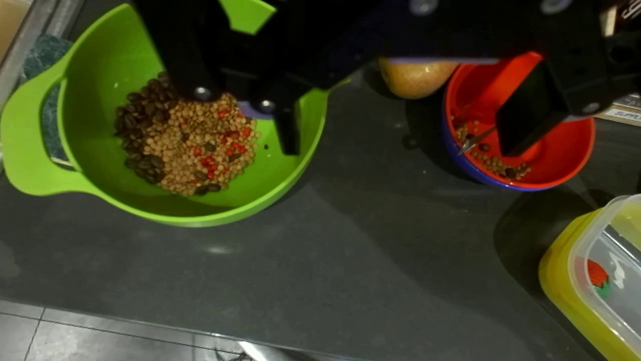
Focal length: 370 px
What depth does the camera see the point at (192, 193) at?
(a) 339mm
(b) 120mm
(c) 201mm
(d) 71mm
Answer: (a) 339mm
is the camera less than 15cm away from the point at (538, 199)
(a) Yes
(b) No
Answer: (b) No
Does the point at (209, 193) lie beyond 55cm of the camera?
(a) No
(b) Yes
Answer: (a) No
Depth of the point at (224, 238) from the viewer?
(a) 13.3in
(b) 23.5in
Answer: (a) 13.3in
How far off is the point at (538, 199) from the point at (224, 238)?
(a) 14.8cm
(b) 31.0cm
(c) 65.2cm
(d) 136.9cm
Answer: (b) 31.0cm
